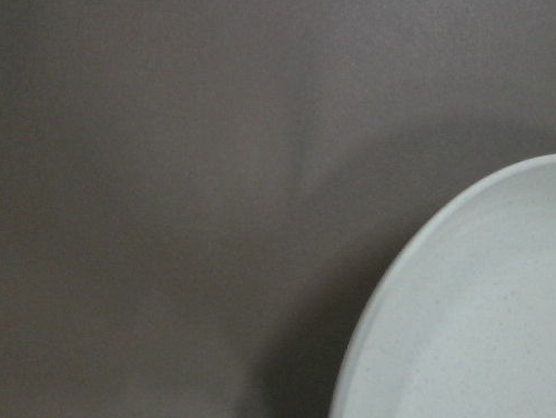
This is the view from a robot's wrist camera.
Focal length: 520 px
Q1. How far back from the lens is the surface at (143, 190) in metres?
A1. Around 0.174 m.

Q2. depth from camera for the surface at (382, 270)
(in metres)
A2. 0.191 m from the camera.

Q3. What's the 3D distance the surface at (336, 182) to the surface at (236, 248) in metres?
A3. Roughly 0.043 m.

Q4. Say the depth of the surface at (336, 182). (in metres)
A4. The surface at (336, 182) sits about 0.188 m away.

